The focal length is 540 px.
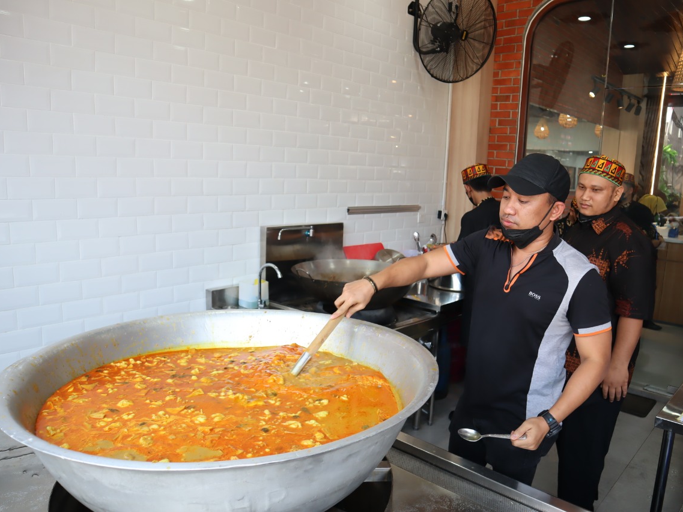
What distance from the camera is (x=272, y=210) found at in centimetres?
384

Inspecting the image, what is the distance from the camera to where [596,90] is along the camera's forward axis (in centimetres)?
493

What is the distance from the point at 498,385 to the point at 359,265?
1.91m

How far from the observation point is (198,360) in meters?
1.80

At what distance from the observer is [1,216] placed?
2616mm

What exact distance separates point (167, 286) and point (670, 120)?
4.31 metres

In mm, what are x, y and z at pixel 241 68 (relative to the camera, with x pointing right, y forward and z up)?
(-646, 3512, 1217)

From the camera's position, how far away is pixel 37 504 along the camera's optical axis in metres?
1.36

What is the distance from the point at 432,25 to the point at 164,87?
2648 millimetres

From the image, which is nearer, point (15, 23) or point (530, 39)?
point (15, 23)

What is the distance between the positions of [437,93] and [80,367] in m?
4.38

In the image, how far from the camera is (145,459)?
1232 millimetres

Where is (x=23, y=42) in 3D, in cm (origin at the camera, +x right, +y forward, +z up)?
(-150, 259, 101)

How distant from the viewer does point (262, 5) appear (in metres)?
3.58

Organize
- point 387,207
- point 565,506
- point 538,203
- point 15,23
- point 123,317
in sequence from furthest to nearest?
point 387,207 > point 123,317 > point 15,23 > point 538,203 > point 565,506

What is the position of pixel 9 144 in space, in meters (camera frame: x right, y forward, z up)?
(-1.57, 2.60, 0.53)

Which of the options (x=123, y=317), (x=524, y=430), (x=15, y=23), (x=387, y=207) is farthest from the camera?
(x=387, y=207)

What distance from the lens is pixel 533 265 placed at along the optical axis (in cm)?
195

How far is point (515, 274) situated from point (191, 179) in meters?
2.14

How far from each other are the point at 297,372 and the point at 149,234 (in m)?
1.84

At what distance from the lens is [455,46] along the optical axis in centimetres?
481

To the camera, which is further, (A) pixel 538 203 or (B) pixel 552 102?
(B) pixel 552 102

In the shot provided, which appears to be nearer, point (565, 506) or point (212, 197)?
point (565, 506)
